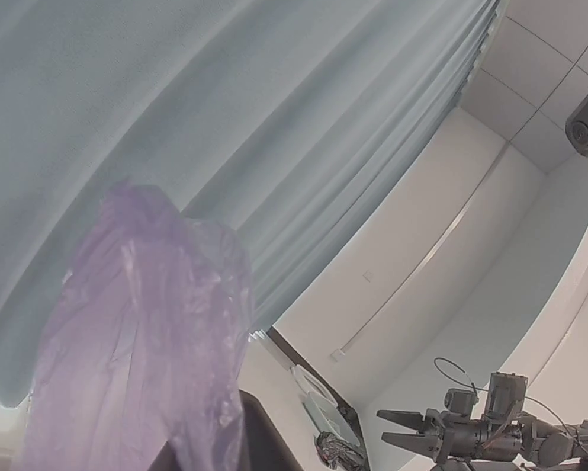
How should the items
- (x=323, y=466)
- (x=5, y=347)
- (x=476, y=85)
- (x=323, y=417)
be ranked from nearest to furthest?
1. (x=5, y=347)
2. (x=323, y=466)
3. (x=323, y=417)
4. (x=476, y=85)

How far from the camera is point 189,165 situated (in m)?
0.38

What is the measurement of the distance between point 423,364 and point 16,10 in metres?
2.65

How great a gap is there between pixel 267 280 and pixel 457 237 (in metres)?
1.97

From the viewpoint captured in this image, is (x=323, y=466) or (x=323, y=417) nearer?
(x=323, y=466)

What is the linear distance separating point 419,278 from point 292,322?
108.7cm

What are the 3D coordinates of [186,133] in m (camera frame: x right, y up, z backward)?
(-0.133, 0.132, -0.365)

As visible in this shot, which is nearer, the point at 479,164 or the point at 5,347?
the point at 5,347

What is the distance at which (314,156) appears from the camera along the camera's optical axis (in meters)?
0.74

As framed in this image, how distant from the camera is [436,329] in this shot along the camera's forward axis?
7.926 feet

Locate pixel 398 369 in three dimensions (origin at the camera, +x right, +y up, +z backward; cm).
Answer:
(88.2, -106.3, -238.8)

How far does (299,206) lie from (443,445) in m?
0.67

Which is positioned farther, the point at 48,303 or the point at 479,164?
the point at 479,164

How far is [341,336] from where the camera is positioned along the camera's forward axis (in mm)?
2453

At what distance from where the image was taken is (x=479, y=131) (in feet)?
8.57

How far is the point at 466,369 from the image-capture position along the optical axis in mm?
1680

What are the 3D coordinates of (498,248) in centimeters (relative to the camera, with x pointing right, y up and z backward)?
(175.5, -10.3, -246.8)

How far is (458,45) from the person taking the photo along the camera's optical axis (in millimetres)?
1247

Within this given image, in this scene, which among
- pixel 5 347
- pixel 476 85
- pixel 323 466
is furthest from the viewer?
pixel 476 85

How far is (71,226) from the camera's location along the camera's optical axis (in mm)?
324

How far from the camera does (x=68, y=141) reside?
7.83 inches

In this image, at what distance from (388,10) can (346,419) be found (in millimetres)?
2292

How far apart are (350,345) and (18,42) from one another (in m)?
2.60
